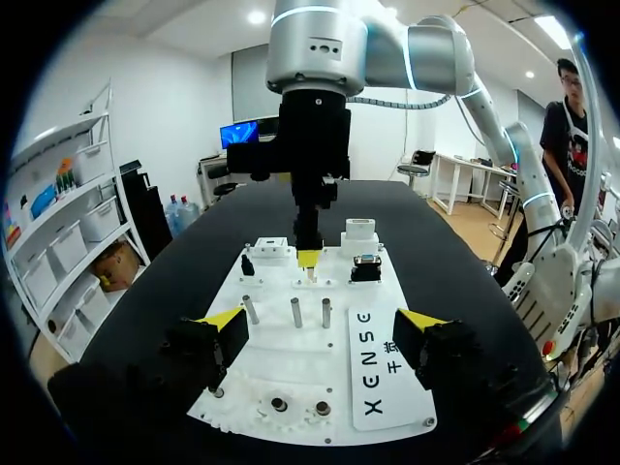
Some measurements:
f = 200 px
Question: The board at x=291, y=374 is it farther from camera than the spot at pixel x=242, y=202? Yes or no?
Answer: no

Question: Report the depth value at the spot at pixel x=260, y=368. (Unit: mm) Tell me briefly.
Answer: Around 161mm.

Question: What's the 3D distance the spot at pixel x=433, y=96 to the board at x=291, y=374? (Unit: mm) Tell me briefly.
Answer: approx 3299mm

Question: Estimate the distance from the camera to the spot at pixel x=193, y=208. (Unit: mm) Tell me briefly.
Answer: Estimated at 1692mm.

